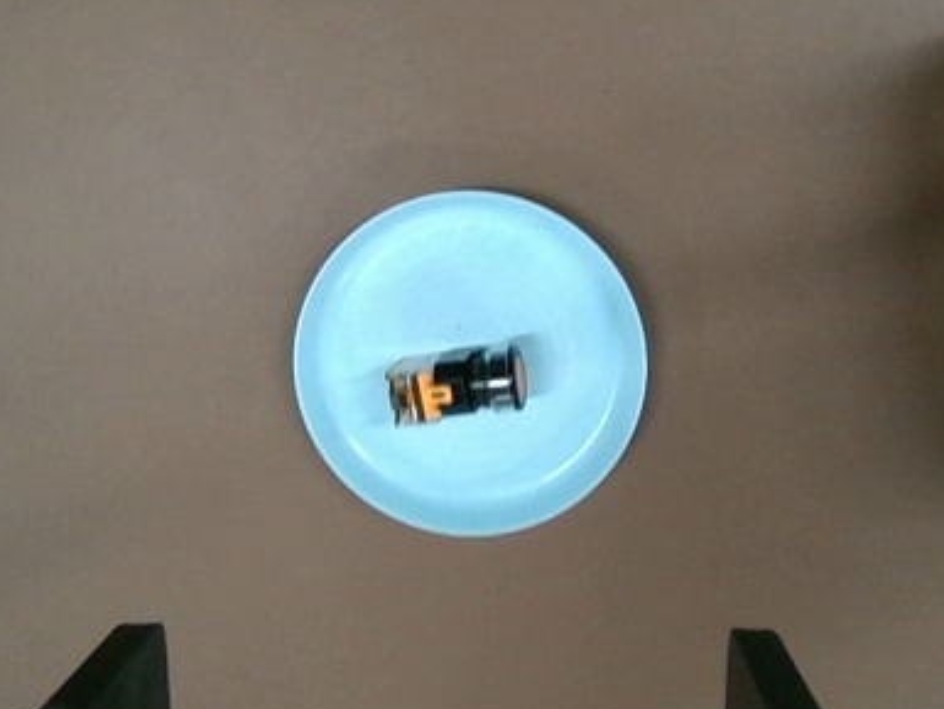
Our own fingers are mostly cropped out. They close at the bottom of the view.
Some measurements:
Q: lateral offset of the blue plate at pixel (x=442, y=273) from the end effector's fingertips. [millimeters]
The lateral offset of the blue plate at pixel (x=442, y=273) from the gripper fingertips is 25 millimeters to the left.
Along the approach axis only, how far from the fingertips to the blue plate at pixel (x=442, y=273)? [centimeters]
In the pointing direction, the distance still to close between the jaws and the blue plate at pixel (x=442, y=273) is 34.3 centimeters.
